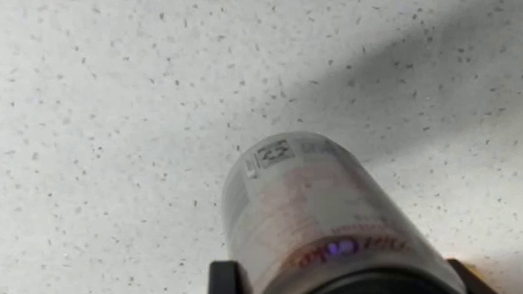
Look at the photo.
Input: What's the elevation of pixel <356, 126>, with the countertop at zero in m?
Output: 0.000
